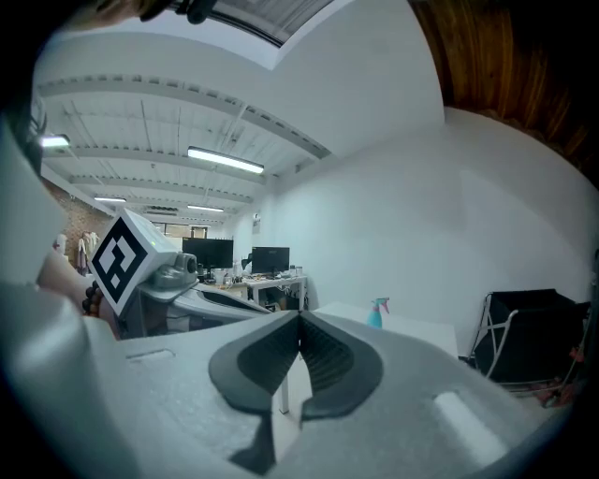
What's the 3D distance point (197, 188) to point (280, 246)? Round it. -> Approximately 3.1 m
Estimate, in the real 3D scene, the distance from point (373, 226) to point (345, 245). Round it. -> Approximately 0.4 m
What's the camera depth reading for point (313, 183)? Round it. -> Approximately 2.3 m
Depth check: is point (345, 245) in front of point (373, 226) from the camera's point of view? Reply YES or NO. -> NO
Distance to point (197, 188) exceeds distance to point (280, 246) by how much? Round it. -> Approximately 0.5 m
